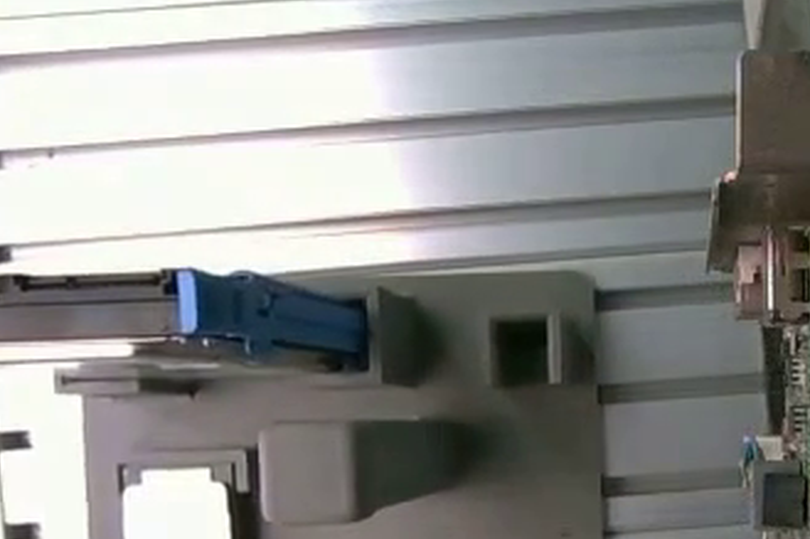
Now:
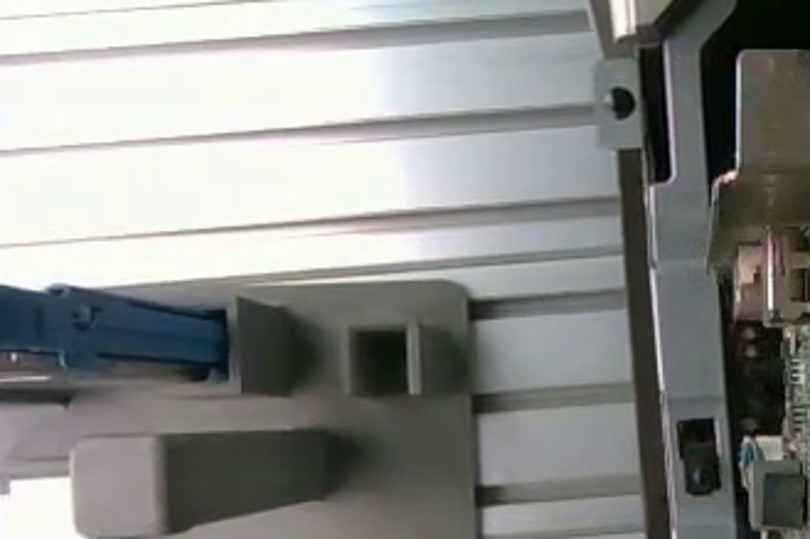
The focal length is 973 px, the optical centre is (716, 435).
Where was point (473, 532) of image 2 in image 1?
[600, 523]
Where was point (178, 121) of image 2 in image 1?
[303, 112]
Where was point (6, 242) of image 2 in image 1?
[130, 233]
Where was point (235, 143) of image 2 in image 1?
[360, 134]
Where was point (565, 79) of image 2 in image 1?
[692, 71]
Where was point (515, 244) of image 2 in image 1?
[642, 235]
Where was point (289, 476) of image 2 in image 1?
[429, 466]
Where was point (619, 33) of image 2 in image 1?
out of view
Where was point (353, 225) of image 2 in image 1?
[479, 216]
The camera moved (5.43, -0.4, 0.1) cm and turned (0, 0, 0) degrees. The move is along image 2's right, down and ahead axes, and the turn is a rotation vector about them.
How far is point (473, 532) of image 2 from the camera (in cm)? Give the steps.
Match in image 1: (600, 523)
Lens distortion: small
Without the rotation = (600, 523) rotated by (0, 0, 0) degrees = (600, 523)
Shift in x = 600 − 473 = 127 px
Pixels from centre = 600 − 716 = -116 px
Depth = (focal length × move right − pixels from centre × move ahead) ÷ shift = (973 × 5.43 − (-116) × 0.1) ÷ 127 = (5283.39 − (-11.6)) ÷ 127 = 5294.99 ÷ 127 = 41.7 cm
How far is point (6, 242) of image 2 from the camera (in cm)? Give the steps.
Match in image 1: (130, 233)
Lens distortion: too large to triangulate
Depth ≈ 41.4 cm
